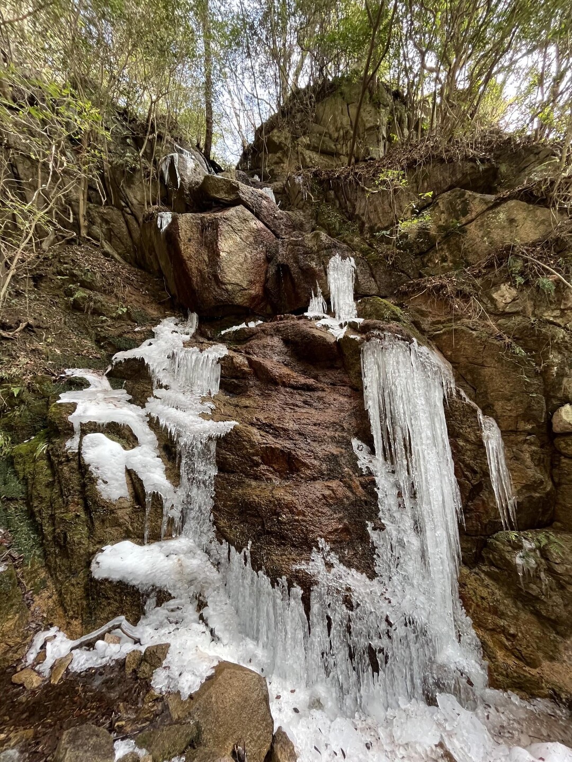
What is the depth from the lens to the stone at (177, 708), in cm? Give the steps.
Opposite edges: (177, 691), (177, 721)
Physical span parallel to the image plane ≈ 24.3 cm
Span in the image = 721 − 691 = 30 px
Focal length ≈ 310 px
Distance from the camera = focal length × physical span ÷ span in the image = 310 × 24.3 ÷ 30 = 251.1 cm
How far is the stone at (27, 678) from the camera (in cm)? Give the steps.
Opposite edges: (15, 673), (41, 684)
Physical span parallel to the image plane ≈ 24.1 cm
Span in the image = √((41 − 15)² + (684 − 673)²) = 28 px
Distance from the camera = focal length × physical span ÷ span in the image = 310 × 24.1 ÷ 28 = 266.8 cm
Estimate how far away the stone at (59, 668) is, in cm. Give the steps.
Opposite edges: (70, 652), (51, 684)
Physical span parallel to the image plane ≈ 33.1 cm
Span in the image = √((70 − 51)² + (684 − 652)²) = 37 px
Distance from the camera = focal length × physical span ÷ span in the image = 310 × 33.1 ÷ 37 = 277.3 cm
